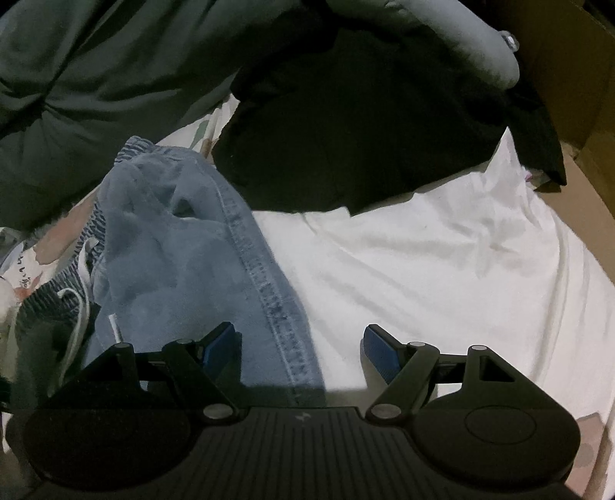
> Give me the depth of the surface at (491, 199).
184 mm
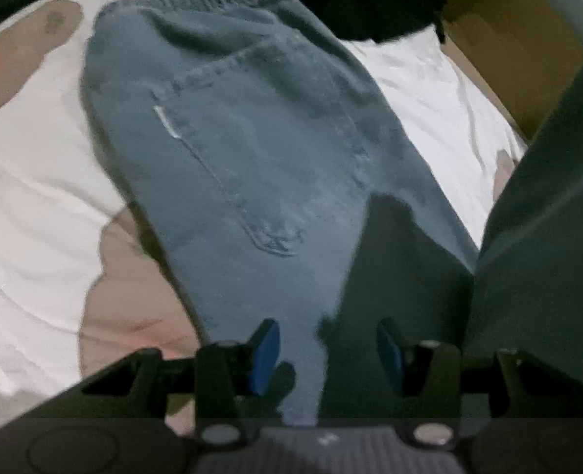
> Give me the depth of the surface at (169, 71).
237 mm
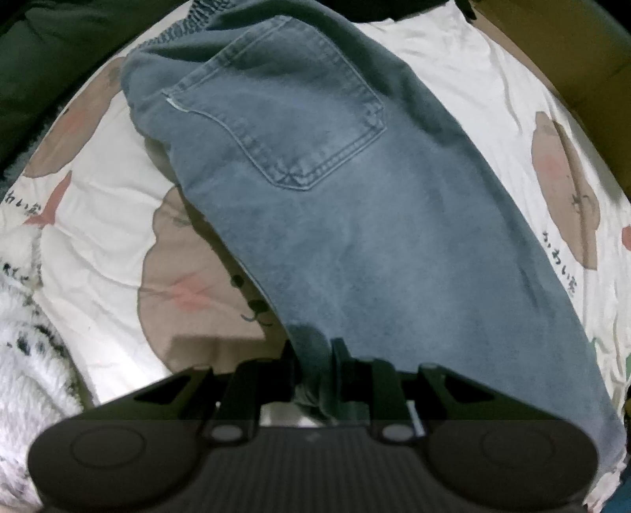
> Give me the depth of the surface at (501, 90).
280 mm
